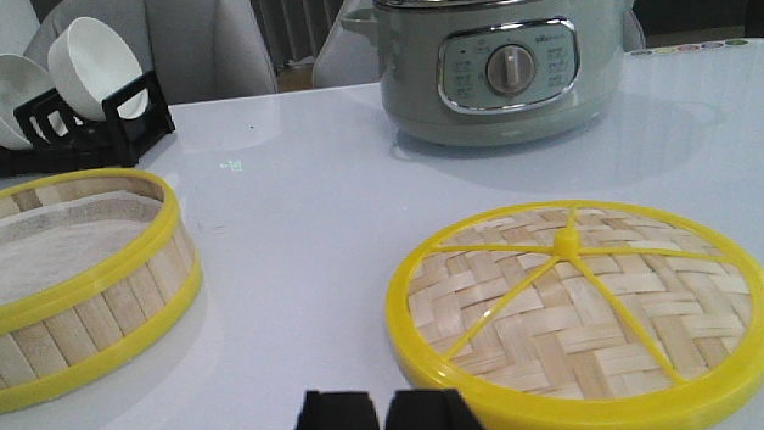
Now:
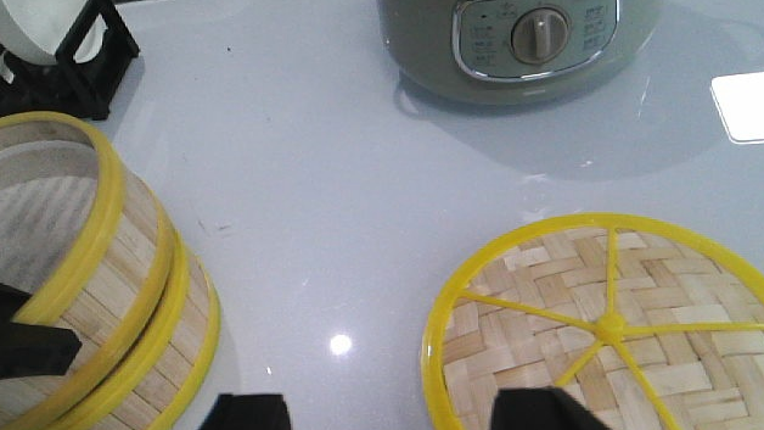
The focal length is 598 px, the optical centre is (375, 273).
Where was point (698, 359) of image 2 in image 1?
[653, 271]
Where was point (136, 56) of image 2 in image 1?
[171, 132]
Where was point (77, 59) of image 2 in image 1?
[120, 113]
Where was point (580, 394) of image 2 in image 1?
[536, 295]
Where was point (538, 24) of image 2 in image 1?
[508, 58]
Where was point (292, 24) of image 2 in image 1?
[309, 113]
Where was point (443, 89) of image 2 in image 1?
[430, 129]
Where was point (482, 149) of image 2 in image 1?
[463, 176]
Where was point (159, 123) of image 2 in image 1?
[181, 169]
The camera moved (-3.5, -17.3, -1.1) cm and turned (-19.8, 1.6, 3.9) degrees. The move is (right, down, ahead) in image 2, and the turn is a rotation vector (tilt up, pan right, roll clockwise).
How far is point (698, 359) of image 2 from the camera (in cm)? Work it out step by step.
In image 1: (653, 271)
Lens distortion: small
With the camera's turn undone = (653, 271) rotated by (19.8, -1.6, -3.9) degrees = (643, 37)
Disparity in y = 37 - 359 = -322 px
Pixels from centre = 37 - 273 = -236 px
Depth = (focal length × move down - pixels from centre × move ahead) / disparity = (598 × (-17.3) - (-236) × (-1.1)) / (-322) = (-10345.4 - 259.6) / (-322) = -10605 / (-322) = 32.9 cm
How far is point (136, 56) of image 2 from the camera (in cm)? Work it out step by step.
In image 1: (171, 132)
Lens distortion: small
With the camera's turn undone = (171, 132) rotated by (19.8, -1.6, -3.9) degrees = (100, -101)
Disparity in y = -101 - 56 = -157 px
Pixels from centre = -101 - 273 = -374 px
Depth = (focal length × move down - pixels from centre × move ahead) / disparity = (598 × (-17.3) - (-374) × (-1.1)) / (-157) = (-10345.4 - 411.4) / (-157) = -10756.8 / (-157) = 68.5 cm
